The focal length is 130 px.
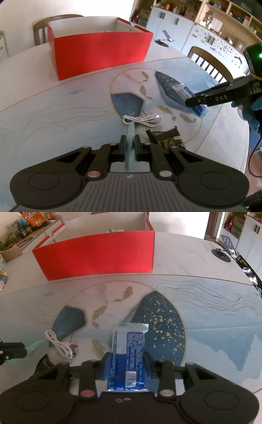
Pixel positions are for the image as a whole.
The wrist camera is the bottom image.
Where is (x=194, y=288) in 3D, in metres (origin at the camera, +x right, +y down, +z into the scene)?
(0.145, -0.070, 0.278)

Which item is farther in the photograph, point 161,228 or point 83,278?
point 161,228

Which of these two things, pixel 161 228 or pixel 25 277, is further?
pixel 161 228

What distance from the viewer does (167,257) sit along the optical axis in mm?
345

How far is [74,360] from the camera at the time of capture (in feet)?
0.642

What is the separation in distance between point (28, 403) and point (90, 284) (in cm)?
28.2

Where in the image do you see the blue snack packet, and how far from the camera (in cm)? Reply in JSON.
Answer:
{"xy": [128, 355], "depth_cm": 13.9}

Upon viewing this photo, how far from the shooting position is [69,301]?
0.874 ft

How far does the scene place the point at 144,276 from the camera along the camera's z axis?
299 millimetres

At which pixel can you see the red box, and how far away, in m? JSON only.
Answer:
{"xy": [98, 254], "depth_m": 0.258}

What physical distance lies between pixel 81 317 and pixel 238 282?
0.435 m

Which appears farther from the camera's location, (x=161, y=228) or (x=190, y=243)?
(x=161, y=228)

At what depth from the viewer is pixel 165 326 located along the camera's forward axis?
0.226 meters

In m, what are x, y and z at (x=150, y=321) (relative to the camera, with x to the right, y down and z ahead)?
(0.033, 0.005, 0.233)

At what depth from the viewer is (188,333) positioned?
0.712 ft

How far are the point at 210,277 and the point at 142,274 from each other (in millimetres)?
184

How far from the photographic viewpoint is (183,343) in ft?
0.683

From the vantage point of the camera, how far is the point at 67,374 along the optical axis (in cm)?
7.5

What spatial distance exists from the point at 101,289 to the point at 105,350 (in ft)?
0.450
